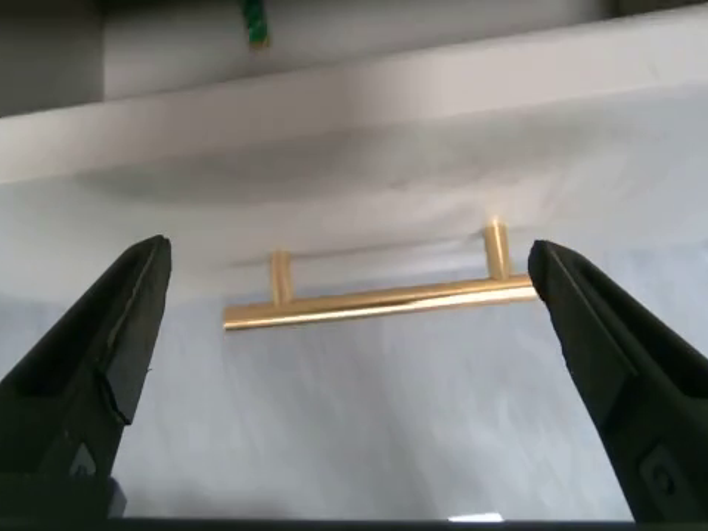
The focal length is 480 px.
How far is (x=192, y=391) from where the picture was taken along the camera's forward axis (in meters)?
0.667

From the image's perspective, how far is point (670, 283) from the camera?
62.6 centimetres

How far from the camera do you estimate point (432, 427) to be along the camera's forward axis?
0.606 metres

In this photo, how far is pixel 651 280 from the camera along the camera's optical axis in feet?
2.098

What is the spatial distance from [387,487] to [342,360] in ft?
0.564

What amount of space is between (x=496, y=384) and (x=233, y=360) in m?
0.343

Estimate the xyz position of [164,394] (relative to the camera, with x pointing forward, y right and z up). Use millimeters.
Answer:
(675, -274, -186)

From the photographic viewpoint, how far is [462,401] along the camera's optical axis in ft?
1.929

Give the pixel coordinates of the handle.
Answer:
[379,303]

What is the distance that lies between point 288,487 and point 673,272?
22.40 inches

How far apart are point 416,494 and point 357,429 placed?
10.6 centimetres

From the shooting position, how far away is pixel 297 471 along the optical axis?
0.651 metres

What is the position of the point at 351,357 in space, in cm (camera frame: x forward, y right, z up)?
(63.8, -0.4, -12.1)

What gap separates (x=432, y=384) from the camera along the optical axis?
60.9 centimetres

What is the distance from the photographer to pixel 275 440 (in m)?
0.661
